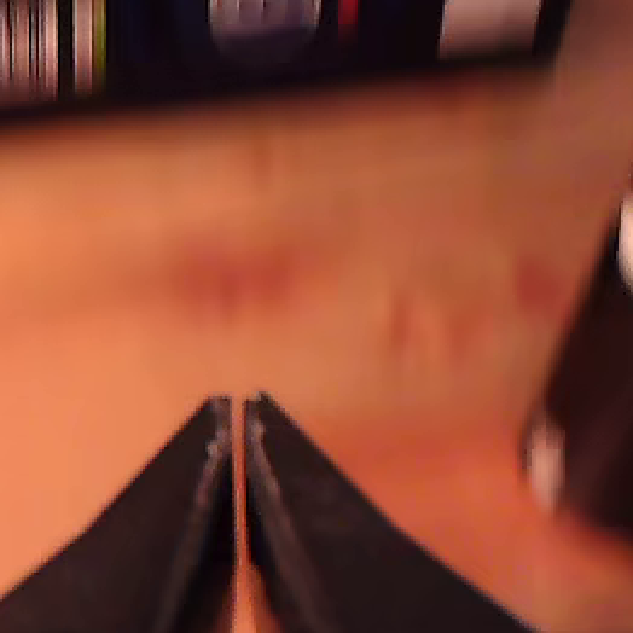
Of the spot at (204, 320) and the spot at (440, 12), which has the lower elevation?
spot at (204, 320)
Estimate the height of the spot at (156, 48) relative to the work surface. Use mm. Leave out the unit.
44
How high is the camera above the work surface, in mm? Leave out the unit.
285
